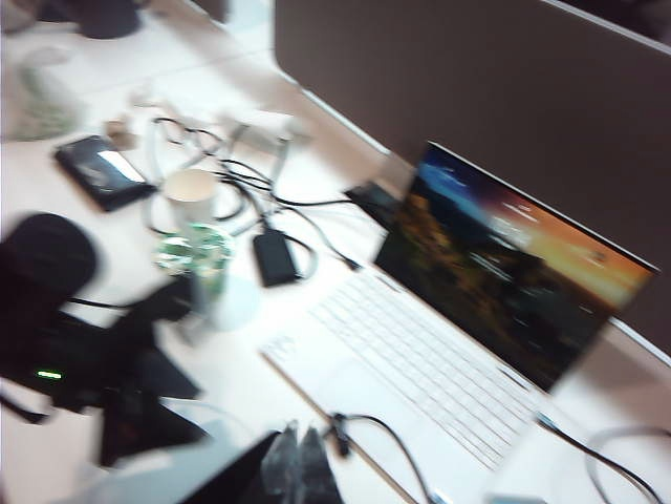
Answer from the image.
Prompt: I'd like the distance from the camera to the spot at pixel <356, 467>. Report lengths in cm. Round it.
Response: about 51 centimeters

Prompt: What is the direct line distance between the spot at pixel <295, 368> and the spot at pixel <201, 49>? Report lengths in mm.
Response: about 870 millimeters

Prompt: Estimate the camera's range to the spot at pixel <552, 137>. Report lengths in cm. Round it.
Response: about 63 centimeters

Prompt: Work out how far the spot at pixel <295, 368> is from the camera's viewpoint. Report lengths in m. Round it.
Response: about 0.58 meters

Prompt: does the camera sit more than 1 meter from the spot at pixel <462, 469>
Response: no

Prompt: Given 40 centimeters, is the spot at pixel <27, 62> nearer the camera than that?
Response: no

